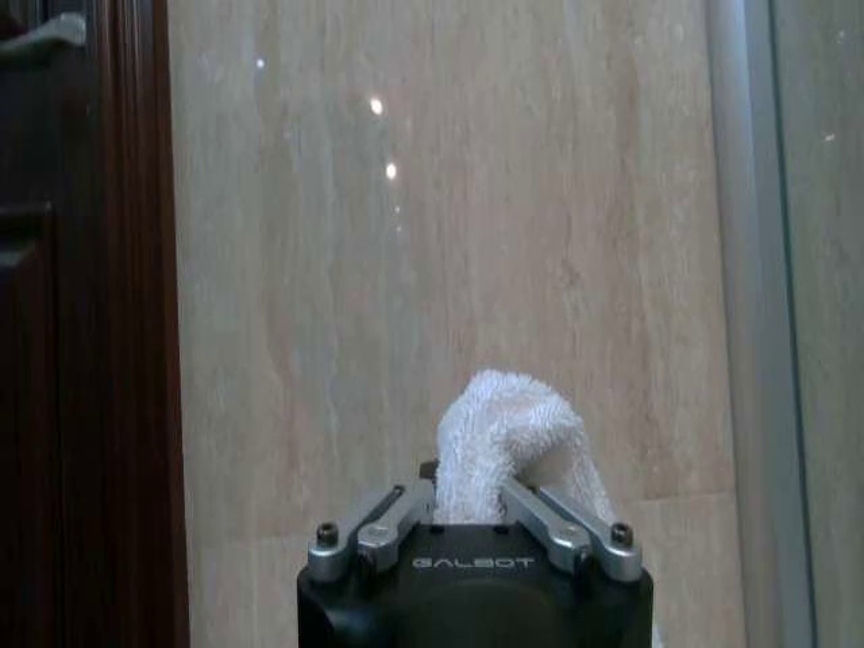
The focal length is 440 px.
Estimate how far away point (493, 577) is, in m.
0.12
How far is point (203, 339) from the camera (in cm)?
37.7
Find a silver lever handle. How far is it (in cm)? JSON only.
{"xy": [68, 27], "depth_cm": 44.4}
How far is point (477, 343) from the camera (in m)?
0.38
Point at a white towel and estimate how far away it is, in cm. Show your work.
Pixel: (500, 431)
Edge pixels: (439, 446), (589, 446)
Size in pixels = 589 - 439 = 150 px
Real size ~ 6.2 cm
Distance from the camera = focal length * real size / size in pixels = 440 * 6.2 / 150 = 18.2 cm
